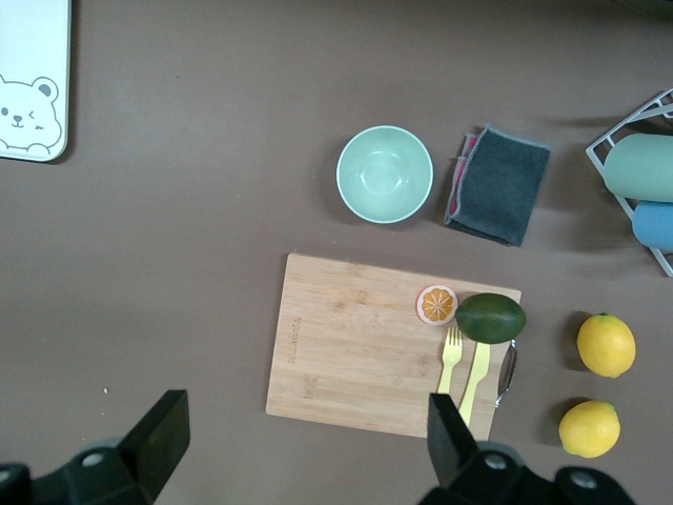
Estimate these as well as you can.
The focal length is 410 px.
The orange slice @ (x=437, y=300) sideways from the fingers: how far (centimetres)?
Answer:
right 15
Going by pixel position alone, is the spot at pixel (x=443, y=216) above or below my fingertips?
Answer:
above
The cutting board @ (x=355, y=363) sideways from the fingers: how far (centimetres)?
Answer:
right 4
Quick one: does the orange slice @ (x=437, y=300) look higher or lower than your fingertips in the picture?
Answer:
higher
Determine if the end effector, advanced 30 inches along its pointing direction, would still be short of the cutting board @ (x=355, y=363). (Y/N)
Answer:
N
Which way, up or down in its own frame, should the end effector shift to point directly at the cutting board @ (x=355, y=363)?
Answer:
down
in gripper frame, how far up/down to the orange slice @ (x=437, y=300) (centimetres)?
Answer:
down 5
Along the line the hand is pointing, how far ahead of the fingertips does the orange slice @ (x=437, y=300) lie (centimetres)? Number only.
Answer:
39
